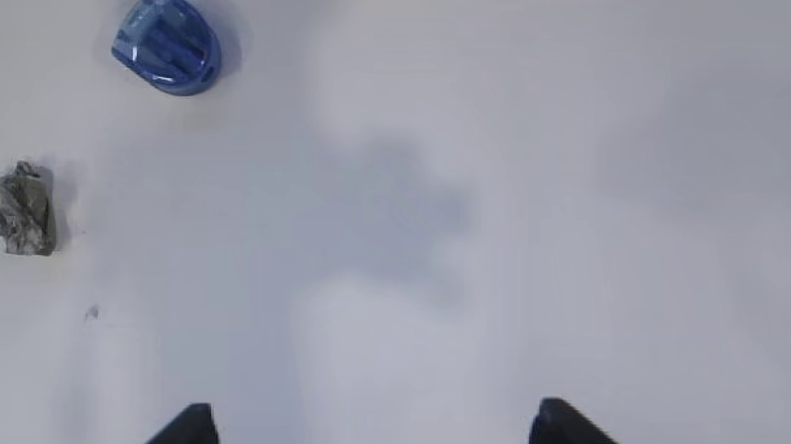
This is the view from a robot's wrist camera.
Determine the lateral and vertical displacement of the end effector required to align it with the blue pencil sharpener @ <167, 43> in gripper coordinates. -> left 8.0 cm and up 5.4 cm
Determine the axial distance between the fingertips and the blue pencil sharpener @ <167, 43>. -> 18.4 cm
